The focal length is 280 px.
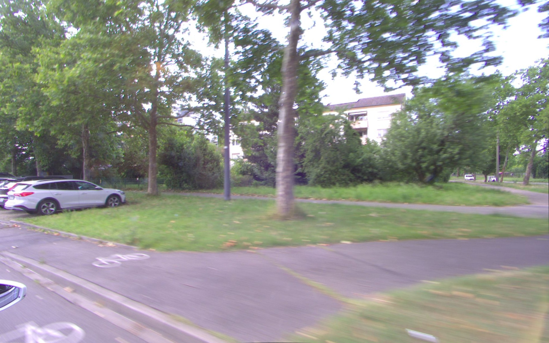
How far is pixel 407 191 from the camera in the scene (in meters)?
16.7

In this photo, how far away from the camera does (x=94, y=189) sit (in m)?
13.4

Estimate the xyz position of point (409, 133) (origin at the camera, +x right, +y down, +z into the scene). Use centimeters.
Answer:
(1030, -318, 2149)

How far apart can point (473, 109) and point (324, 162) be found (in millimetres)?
13525

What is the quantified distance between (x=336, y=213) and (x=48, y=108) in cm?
1338

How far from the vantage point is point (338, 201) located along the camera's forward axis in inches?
634

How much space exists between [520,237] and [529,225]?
1.30m

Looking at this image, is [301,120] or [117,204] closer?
[301,120]

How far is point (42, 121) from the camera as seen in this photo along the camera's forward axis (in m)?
12.4

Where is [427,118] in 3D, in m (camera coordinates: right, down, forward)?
(12.57, -4.62, 23.17)

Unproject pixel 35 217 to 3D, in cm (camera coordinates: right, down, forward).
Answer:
(-861, 142, 1008)

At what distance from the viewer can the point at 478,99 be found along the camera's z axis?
364 inches

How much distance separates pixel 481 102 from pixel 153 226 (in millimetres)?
10877

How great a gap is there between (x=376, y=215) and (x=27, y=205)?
13.5m

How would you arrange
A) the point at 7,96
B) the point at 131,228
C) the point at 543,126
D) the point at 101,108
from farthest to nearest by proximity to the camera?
the point at 543,126, the point at 101,108, the point at 7,96, the point at 131,228

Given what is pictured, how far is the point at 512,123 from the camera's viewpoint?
3990 centimetres

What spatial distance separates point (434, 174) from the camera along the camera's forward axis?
22.7 meters

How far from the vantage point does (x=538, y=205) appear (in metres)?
15.0

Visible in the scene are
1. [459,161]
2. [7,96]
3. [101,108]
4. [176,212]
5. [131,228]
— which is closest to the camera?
[131,228]

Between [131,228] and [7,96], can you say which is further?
[7,96]

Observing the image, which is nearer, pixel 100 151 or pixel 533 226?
pixel 533 226

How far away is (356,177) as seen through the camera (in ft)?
79.8

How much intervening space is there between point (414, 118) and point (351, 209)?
18023 mm
